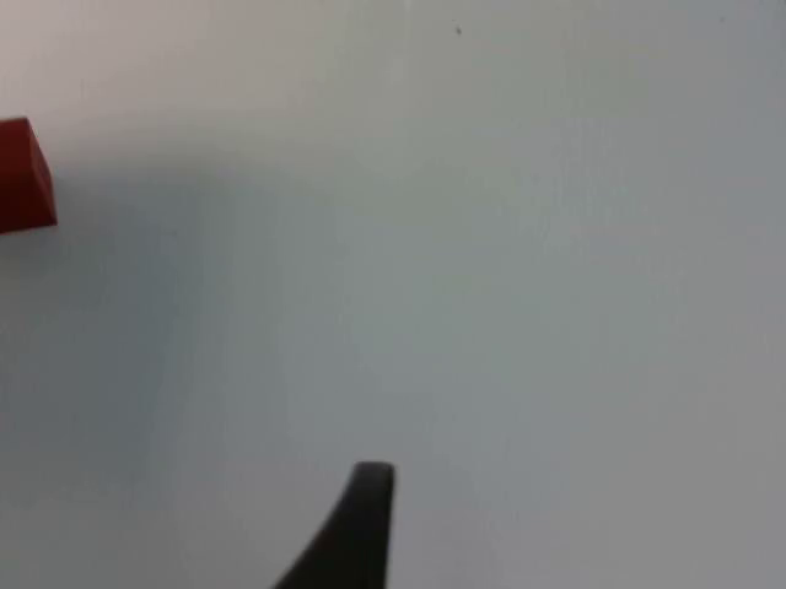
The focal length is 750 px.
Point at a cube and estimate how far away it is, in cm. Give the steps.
Position in the image: (25, 176)
Endpoints: (28, 120), (28, 228)
Apparent span = 228 - 120 = 108 px
Real span: about 6.3 cm
Depth = focal length * real span / apparent span = 750 * 6.3 / 108 = 43.8 cm
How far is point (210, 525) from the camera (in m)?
0.363
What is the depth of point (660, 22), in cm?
61.4
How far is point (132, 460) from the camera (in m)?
0.377
